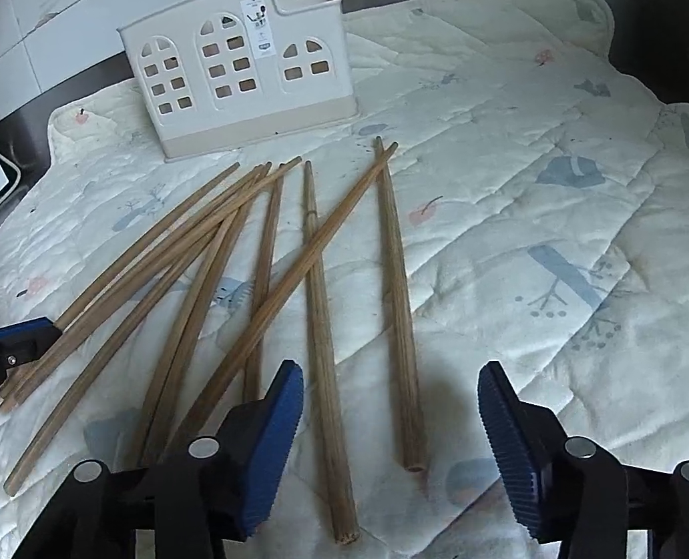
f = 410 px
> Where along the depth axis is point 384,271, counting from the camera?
19.0 cm.
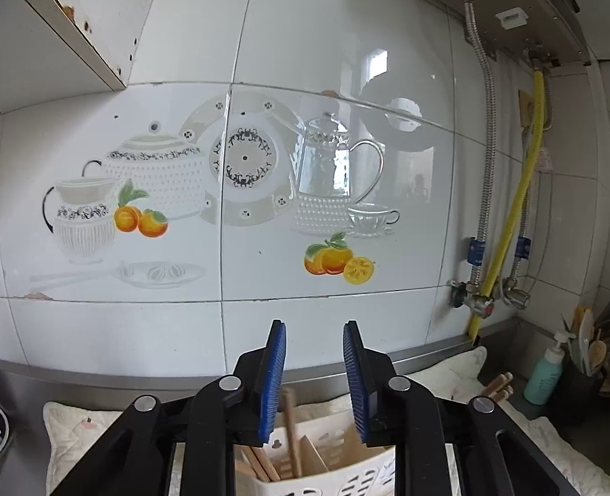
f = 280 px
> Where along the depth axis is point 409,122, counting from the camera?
34.8 cm.
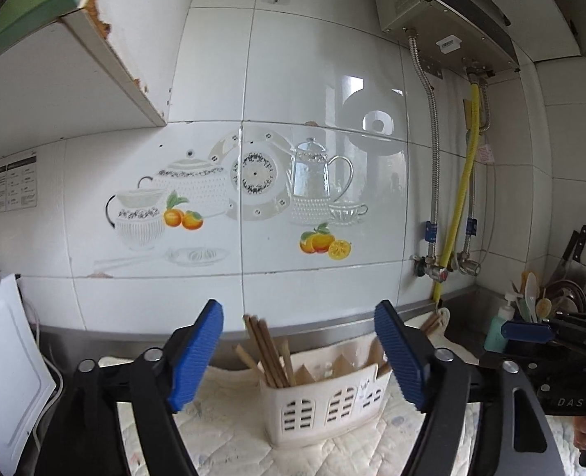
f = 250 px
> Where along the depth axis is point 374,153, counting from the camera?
44.4 cm.
